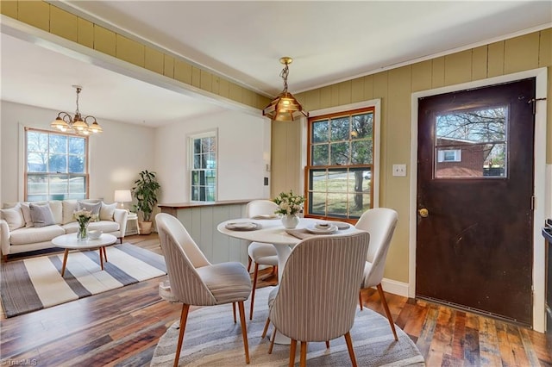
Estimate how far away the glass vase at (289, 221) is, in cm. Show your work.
Edge pixels: (281, 220), (299, 220)
Actual size ≈ 14.1 cm
Size in the image = 299 - 281 = 18 px
Focal length ≈ 260 px
Distance from the camera = focal length * actual size / size in the image = 260 * 14.1 / 18 = 203.7 cm
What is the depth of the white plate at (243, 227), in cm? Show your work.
Edge pixels: (225, 227), (261, 225)
Actual size ≈ 27.6 cm
Size in the image = sqrt((261 - 225)^2 + (227 - 225)^2) = 36 px
Distance from the camera = focal length * actual size / size in the image = 260 * 27.6 / 36 = 199.3 cm
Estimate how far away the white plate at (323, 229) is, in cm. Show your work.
Edge pixels: (306, 229), (337, 228)
Actual size ≈ 22.1 cm
Size in the image = sqrt((337 - 306)^2 + (229 - 228)^2) = 31 px
Distance from the camera = focal length * actual size / size in the image = 260 * 22.1 / 31 = 185.4 cm
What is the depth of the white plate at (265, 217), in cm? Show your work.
Edge pixels: (252, 217), (279, 217)
Actual size ≈ 26.2 cm
Size in the image = 279 - 252 = 27 px
Distance from the camera = focal length * actual size / size in the image = 260 * 26.2 / 27 = 252.3 cm
